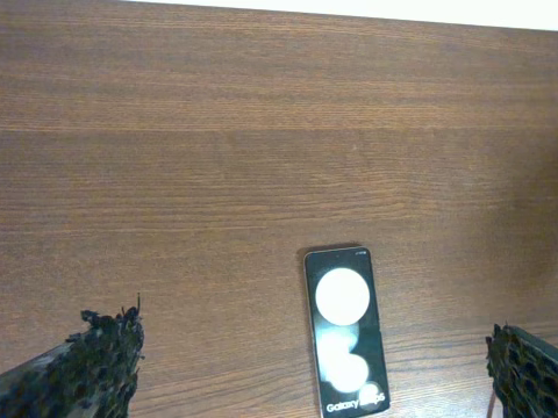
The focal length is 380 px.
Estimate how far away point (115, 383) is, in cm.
8.9
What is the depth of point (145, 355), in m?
0.340
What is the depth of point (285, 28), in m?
0.437
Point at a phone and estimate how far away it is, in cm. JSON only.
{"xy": [343, 309], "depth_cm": 38.3}
